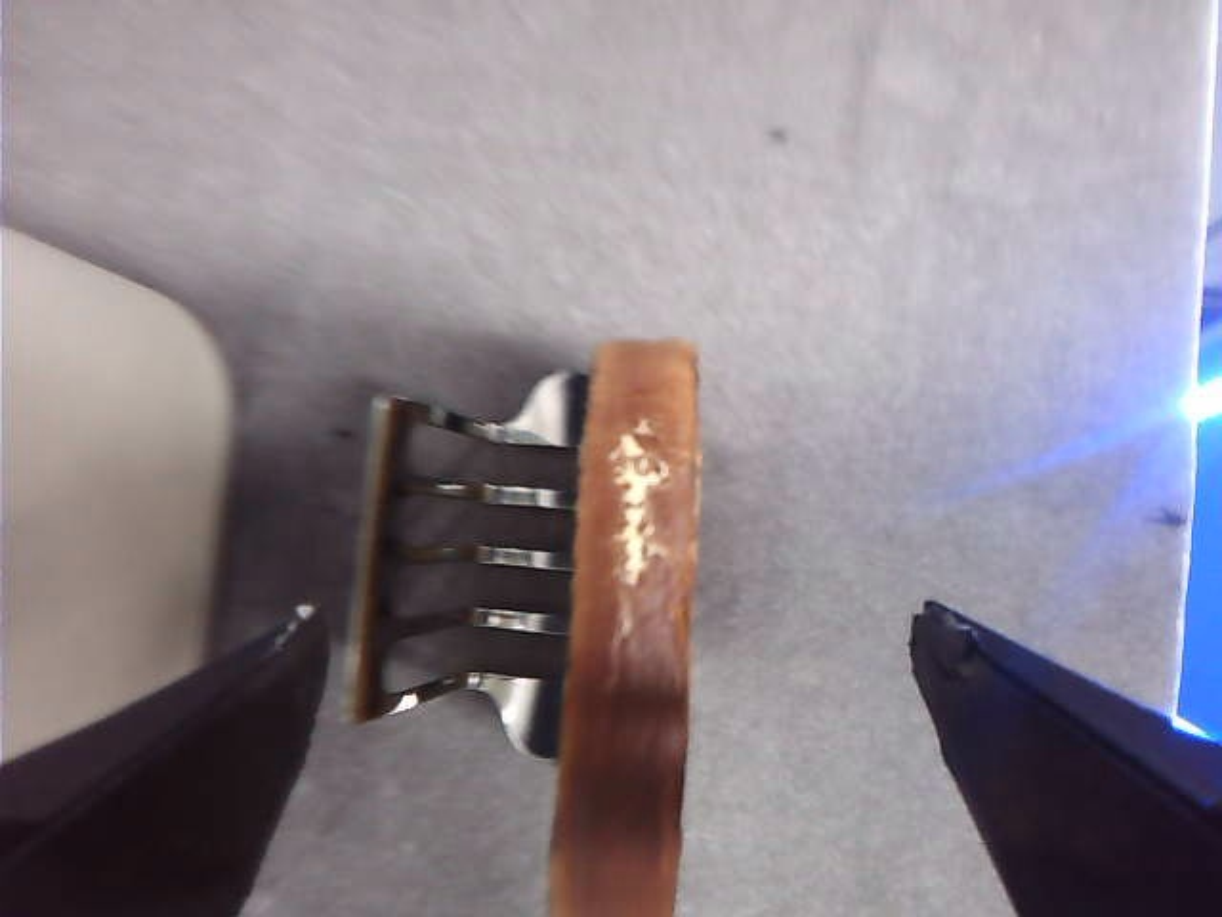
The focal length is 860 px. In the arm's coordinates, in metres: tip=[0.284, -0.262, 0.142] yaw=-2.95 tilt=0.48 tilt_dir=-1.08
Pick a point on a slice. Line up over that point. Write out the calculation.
Slice: at (617, 831)
Spot straight below the gripper: (624, 635)
Error right in the image ≈ 0.000 m
Error up in the image ≈ -0.025 m
Image right, in the arm's axes = (cos(yaw), sin(yaw)) = (cos(-2.95), sin(-2.95)) = (-0.982, -0.190)
Image up, in the arm's axes = (-sin(yaw), cos(yaw)) = (0.190, -0.982)
Move = error right × image right + error up × image up = 0.000 × (-0.982, -0.190) + (-0.025) × (0.190, -0.982) = (-0.005, 0.025) m
New position = tip + move = (0.284, -0.262) + (-0.005, 0.025) = (0.279, -0.237) m
Length of the move = √((-0.005)² + 0.025²) = 0.025 m
Lined up already (within 0.02 m)? 0.025 ≥ 0.02, so no
